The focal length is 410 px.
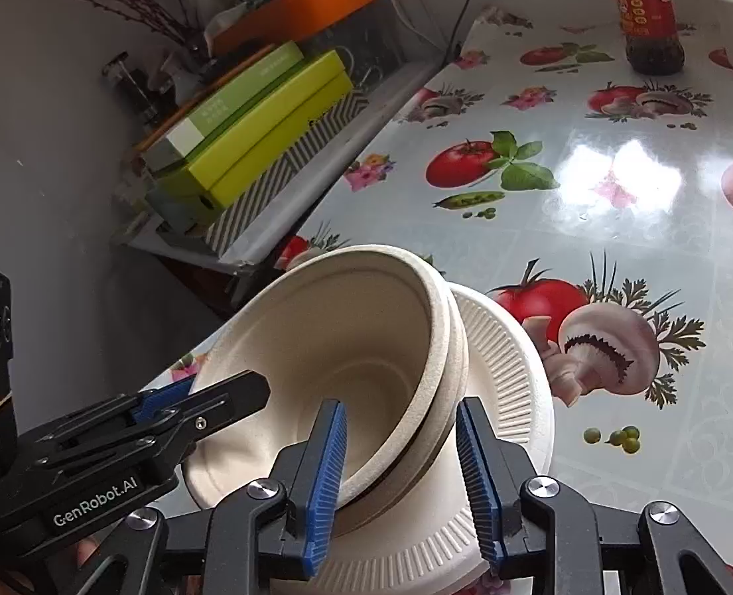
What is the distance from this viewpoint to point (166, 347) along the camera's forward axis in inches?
41.78

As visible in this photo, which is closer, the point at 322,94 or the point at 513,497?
the point at 513,497

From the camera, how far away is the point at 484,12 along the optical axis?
48.4 centimetres

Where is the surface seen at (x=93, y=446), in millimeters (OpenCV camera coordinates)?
(-102, 53, 119)

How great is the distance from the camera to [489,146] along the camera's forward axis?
0.327 meters

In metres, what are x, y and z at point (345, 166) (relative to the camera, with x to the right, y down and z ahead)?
(-0.028, -0.166, 0.503)

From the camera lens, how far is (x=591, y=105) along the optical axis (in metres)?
0.301

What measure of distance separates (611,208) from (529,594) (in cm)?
22.1

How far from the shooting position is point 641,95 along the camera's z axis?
27.8 centimetres

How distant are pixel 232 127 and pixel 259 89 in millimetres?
82

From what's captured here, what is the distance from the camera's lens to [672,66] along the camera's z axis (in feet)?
0.891

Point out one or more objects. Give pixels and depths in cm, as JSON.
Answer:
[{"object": "sauce jar", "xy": [650, 9], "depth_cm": 23.7}, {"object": "white ribbed paper plate", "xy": [503, 385], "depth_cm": 17.5}]

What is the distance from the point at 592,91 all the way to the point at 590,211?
0.604 ft

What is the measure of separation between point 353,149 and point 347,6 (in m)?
0.242

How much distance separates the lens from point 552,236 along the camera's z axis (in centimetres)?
23.3

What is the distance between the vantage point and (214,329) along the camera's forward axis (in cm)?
116.3

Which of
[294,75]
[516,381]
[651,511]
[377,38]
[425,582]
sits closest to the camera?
[651,511]

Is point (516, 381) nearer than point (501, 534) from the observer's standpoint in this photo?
No
